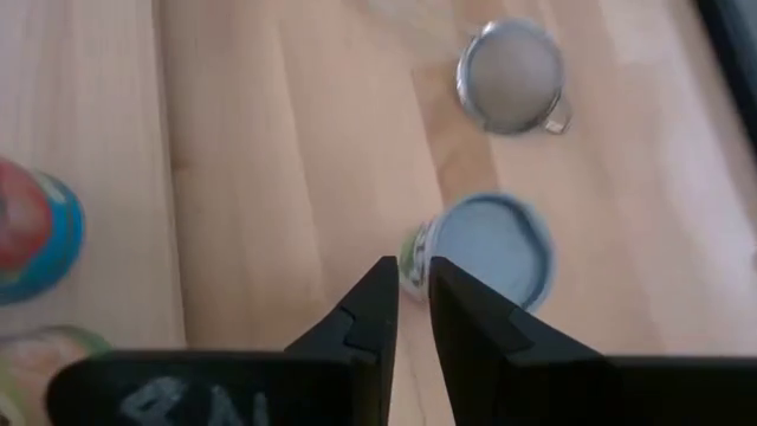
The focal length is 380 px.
Q1. For alignment with the small blue-lidded can at (40, 207), is a rightward move of the end effector required?
Options: No | Yes
A1. No

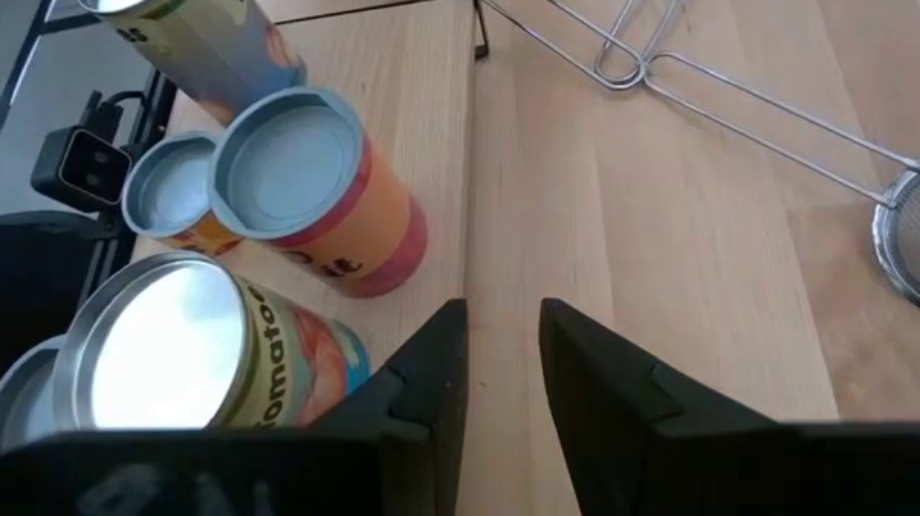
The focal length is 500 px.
Q2. For alignment with the tomato can at (193, 353), is a rightward move of the end effector required?
Options: Yes | No
A2. No

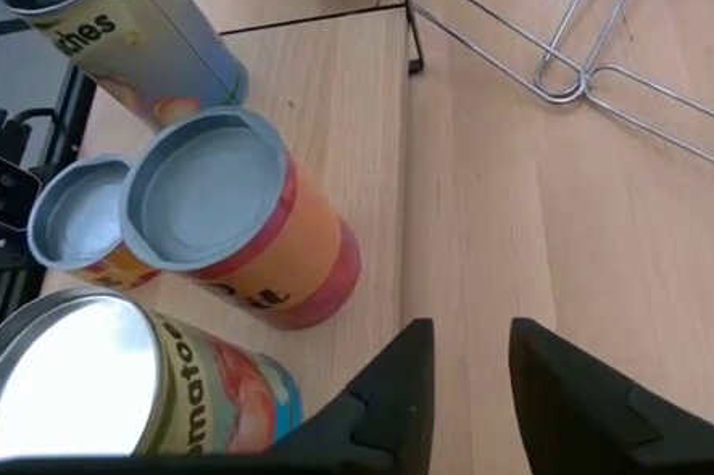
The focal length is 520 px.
Q3. For alignment with the tomato can at (97, 379), is a rightward move of the end effector required?
Options: Yes | No
A3. No

